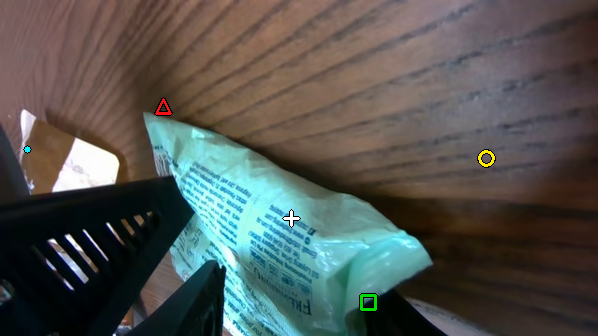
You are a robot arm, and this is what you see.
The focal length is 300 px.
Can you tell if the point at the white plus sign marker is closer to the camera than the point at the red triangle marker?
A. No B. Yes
B. Yes
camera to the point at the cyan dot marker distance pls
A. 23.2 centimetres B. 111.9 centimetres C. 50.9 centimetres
A. 23.2 centimetres
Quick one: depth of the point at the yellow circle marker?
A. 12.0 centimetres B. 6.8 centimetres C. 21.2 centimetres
B. 6.8 centimetres
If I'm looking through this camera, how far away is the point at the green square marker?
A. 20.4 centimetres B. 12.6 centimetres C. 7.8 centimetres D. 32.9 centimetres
C. 7.8 centimetres
